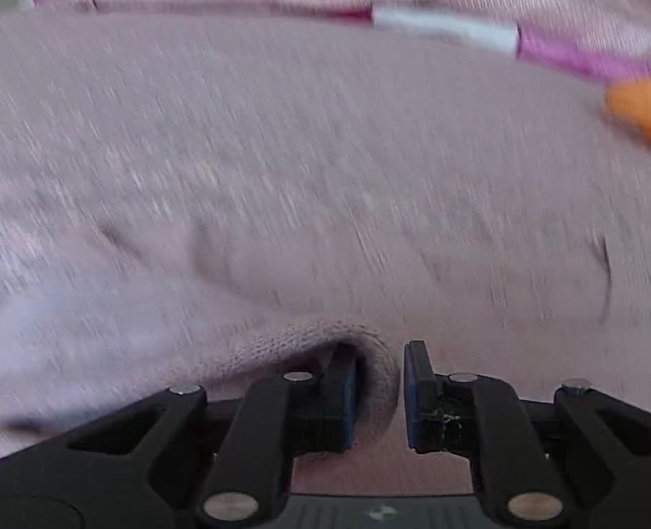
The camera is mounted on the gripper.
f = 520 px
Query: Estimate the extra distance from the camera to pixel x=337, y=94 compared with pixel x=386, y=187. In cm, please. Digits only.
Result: 15.8
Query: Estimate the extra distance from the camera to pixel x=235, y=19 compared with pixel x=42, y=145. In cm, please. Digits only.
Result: 42.8
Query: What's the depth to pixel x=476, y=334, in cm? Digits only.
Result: 26.6
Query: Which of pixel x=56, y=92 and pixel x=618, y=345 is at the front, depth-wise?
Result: pixel x=618, y=345
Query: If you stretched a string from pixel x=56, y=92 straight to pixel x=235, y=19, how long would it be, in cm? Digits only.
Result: 42.8
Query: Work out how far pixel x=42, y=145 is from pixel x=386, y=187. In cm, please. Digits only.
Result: 28.6
